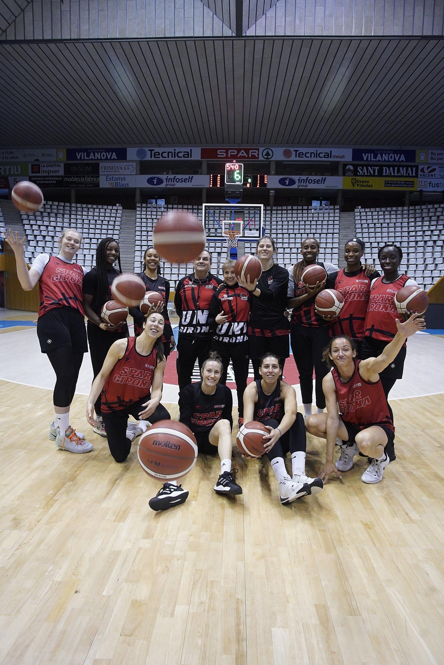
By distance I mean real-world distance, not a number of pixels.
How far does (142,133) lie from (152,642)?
653 inches

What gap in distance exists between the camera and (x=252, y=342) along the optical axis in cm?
343

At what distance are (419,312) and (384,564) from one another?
1.43m

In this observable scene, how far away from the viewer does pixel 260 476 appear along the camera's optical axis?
115 inches

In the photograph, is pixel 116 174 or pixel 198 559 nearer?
pixel 198 559

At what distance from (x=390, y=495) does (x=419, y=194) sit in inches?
681

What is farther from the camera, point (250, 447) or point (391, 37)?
point (391, 37)

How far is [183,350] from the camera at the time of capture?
3.46 metres

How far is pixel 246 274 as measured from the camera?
2.95m

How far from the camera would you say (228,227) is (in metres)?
11.6

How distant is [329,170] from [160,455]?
17.0 m

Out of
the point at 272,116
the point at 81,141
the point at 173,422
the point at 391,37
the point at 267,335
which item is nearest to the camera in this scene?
the point at 173,422

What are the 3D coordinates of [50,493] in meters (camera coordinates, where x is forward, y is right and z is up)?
(2.60, -1.08, -1.02)

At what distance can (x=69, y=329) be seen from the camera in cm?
315

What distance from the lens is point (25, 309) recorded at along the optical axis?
14539 mm

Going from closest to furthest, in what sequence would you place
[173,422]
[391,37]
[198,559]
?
[198,559], [173,422], [391,37]

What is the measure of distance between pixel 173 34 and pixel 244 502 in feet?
36.1

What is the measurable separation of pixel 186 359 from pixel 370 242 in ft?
46.3

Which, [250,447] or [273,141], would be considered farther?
[273,141]

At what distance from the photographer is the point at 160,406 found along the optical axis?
3.13m

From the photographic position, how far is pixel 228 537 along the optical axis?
218 centimetres

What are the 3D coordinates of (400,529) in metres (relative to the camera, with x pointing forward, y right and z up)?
(2.28, 0.99, -1.09)

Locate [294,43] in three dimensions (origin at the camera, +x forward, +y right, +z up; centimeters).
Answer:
(1003, 177, 704)
